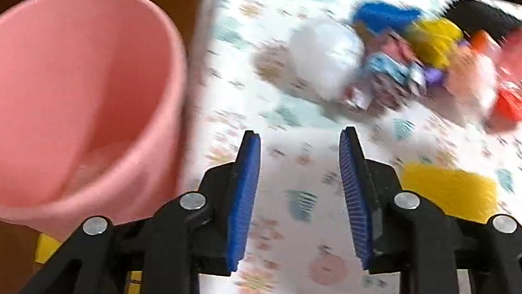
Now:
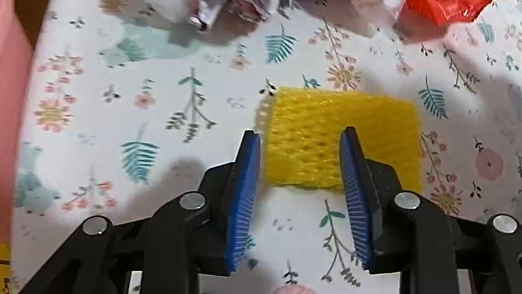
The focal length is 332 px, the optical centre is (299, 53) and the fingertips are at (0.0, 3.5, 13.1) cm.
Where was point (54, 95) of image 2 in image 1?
[222, 144]
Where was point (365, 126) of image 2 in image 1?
[463, 194]
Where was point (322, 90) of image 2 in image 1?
[433, 166]
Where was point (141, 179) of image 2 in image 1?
[303, 220]
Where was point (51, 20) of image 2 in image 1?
[212, 77]
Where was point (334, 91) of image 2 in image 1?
[441, 168]
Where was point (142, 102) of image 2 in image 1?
[301, 161]
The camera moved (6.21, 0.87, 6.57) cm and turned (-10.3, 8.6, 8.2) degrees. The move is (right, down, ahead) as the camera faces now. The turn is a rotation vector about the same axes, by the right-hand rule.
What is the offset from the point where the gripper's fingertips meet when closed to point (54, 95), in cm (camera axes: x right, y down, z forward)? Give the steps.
Same point in image 1: (222, 144)
Lens distortion: too large to triangulate
Depth ≈ 15.0 cm
Right of the camera ≈ -14.0 cm
Down from the camera ≈ 2.4 cm
From the fingertips = (right, down, depth) − fingertips = (-14.0, 2.4, 15.0) − (0.0, 3.5, 13.1) = (-14.0, -1.1, 1.9) cm
Would closing now pinch that exact spot? no
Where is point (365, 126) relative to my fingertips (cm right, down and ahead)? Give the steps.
Same point in image 1: (463, 194)
Lens distortion: too large to triangulate
Depth ≈ 16.7 cm
Right of the camera ≈ 3.4 cm
Down from the camera ≈ 3.8 cm
From the fingertips = (right, down, depth) − fingertips = (3.4, 3.8, 16.7) − (0.0, 3.5, 13.1) = (3.4, 0.3, 3.6) cm
Would closing now pinch that exact spot? no
